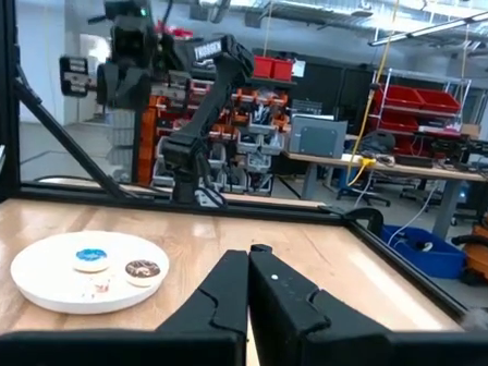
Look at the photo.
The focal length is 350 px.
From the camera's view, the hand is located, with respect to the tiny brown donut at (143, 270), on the right.
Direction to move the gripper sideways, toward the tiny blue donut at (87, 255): left.
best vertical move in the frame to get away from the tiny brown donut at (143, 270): up
